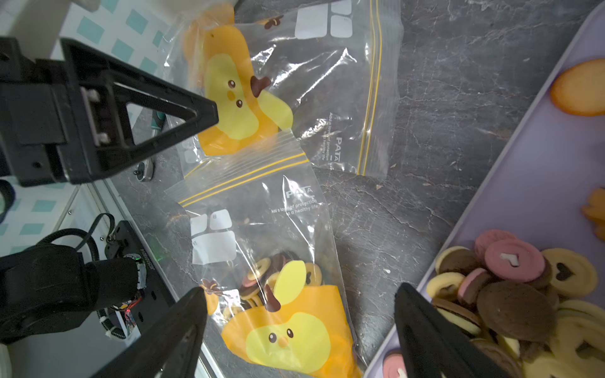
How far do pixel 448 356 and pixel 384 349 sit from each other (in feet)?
0.525

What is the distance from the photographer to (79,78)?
11.3 cm

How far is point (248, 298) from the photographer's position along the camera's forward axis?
0.188 metres

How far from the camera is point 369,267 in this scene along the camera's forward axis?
0.688 feet

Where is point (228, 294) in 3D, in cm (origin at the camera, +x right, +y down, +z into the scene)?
(-6.3, 9.5, 19.4)

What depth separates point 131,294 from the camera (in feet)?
1.022

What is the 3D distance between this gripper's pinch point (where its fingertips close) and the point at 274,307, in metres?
0.100

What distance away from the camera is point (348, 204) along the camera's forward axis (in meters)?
0.228

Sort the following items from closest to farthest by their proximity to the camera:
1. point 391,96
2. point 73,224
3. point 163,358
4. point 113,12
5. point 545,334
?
point 163,358
point 545,334
point 391,96
point 113,12
point 73,224

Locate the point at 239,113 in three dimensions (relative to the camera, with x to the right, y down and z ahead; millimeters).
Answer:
(-63, -70, 231)

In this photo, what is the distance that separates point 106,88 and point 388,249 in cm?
24.0

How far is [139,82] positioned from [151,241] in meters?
0.301

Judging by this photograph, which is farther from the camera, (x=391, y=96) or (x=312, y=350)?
(x=391, y=96)

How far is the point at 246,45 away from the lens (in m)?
0.207

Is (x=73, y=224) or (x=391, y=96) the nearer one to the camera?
(x=391, y=96)

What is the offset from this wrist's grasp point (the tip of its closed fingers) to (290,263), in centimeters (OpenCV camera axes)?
(-0.6, 1.5, 8.9)

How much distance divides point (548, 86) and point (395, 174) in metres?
0.128

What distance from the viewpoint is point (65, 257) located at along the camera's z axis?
249 mm

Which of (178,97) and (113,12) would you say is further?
(113,12)

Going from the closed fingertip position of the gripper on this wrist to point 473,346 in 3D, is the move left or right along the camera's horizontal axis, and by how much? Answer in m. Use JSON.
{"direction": "right", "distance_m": 0.051}

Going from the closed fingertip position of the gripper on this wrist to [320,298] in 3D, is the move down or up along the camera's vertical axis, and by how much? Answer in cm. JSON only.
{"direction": "down", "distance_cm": 3.8}

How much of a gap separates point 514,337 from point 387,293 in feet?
0.279

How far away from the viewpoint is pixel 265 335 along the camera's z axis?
182 millimetres

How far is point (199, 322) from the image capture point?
9.1 centimetres

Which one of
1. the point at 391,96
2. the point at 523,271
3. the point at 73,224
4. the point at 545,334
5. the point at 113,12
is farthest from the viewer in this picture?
the point at 73,224

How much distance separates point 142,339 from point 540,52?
31.8 cm

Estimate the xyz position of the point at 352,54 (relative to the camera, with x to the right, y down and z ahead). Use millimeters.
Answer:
(51, -111, 198)
